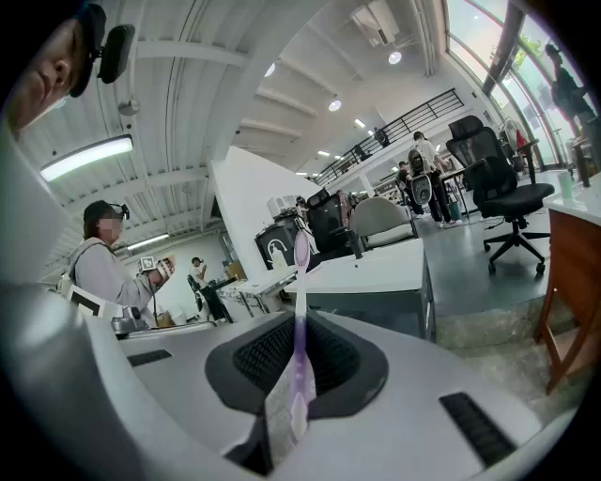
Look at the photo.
Can you see whether the surface at (307,157) or the counter at pixel (376,273) is farther from the camera? Answer in JSON. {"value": "surface at (307,157)"}
What is the distance between the surface at (285,244) and the counter at pixel (376,273), measured point to point? [m] Answer in JSON. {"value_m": 1.32}
So how far away from us is the surface at (285,244) in this picture? [m] Answer in JSON. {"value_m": 1.74}
what depth is the surface at (270,189) at
[m] Answer in JSON. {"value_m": 3.19}
In the actual world, the surface at (307,157) is how far from the surface at (200,182)? [m] Answer in JSON. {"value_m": 5.24}
What's the additional depth of the surface at (319,124) compared with the surface at (212,307)? [m] Answer in JSON. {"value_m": 2.54}
